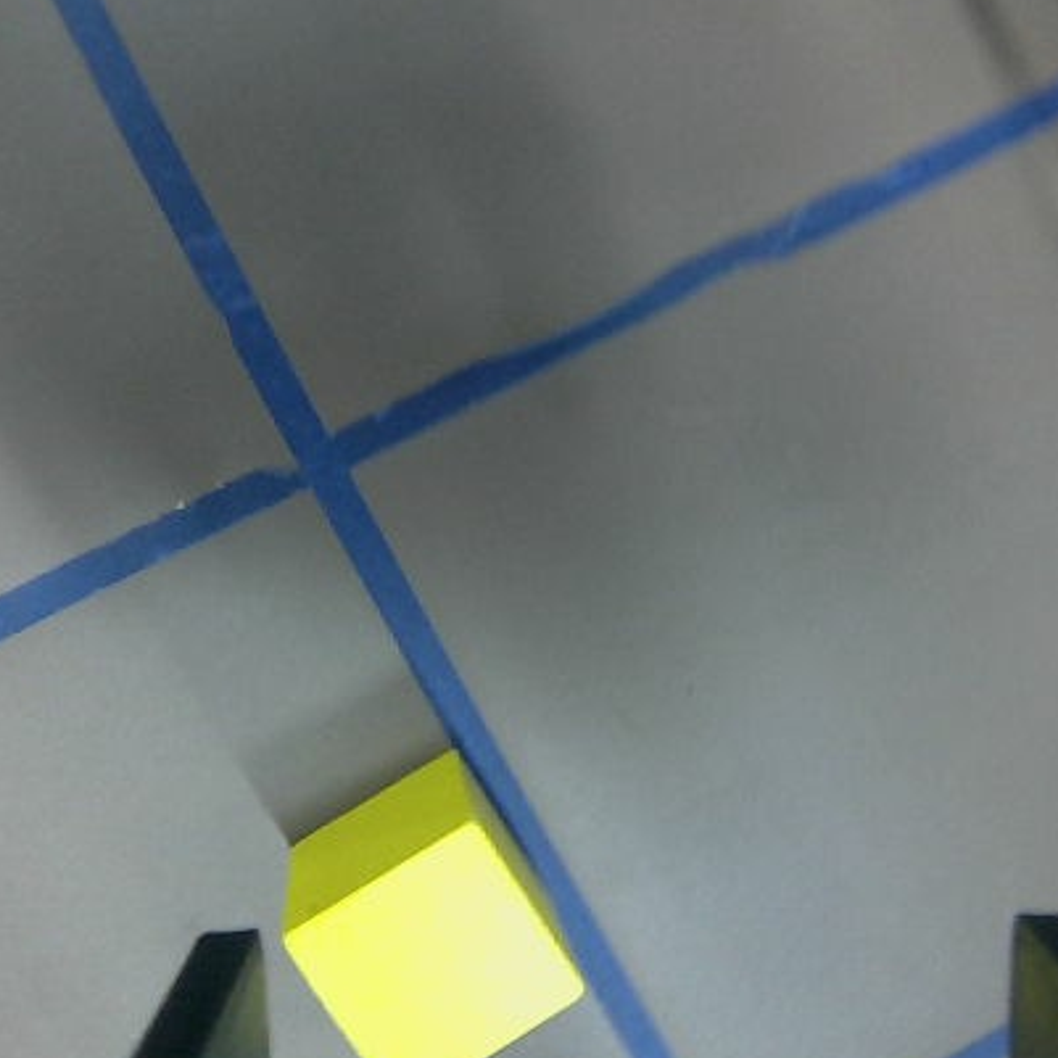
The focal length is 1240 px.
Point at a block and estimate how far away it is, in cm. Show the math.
Pixel: (418, 930)
Edges: (348, 813), (498, 1050)
Apparent span = sqrt((498 - 348)**2 + (1050 - 813)**2) = 280 px
Real span ~ 6.6 cm
Depth = focal length * real span / apparent span = 1240 * 6.6 / 280 = 29.2 cm
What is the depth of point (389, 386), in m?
0.300
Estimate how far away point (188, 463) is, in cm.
29.2
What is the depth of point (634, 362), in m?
0.309
